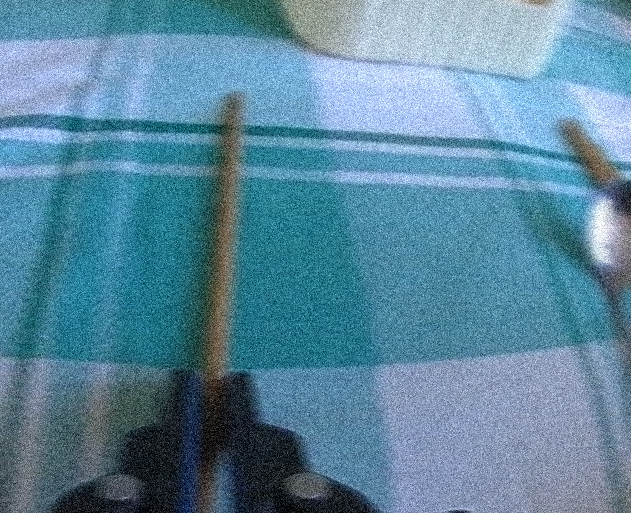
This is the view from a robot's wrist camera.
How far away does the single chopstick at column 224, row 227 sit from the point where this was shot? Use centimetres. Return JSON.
{"answer_cm": 15.4}
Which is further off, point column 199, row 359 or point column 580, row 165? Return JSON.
{"answer": "point column 580, row 165"}
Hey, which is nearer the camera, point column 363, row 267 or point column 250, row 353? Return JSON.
{"answer": "point column 250, row 353"}
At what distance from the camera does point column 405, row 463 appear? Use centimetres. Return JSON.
{"answer_cm": 12.4}
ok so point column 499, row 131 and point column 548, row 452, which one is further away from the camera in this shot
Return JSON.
{"answer": "point column 499, row 131"}
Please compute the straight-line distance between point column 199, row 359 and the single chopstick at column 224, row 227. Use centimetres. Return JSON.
{"answer_cm": 4.4}
